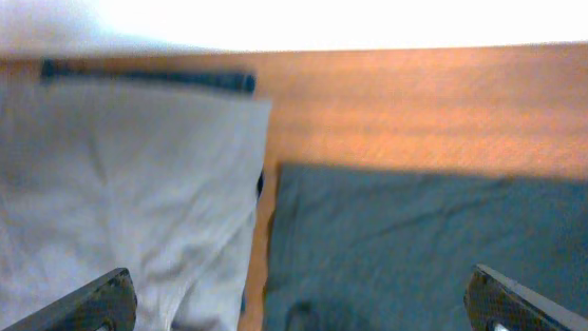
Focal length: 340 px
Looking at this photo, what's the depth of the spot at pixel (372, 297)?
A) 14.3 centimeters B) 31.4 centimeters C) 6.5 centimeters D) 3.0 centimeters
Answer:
B
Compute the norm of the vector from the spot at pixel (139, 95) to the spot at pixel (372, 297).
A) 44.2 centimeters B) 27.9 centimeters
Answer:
B
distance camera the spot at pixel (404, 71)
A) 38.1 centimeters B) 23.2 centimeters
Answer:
A
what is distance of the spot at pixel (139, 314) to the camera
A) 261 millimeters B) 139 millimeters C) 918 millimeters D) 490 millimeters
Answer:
A
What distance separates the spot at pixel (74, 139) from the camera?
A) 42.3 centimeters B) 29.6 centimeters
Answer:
B
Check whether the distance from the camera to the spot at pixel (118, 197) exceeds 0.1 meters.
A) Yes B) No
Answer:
A
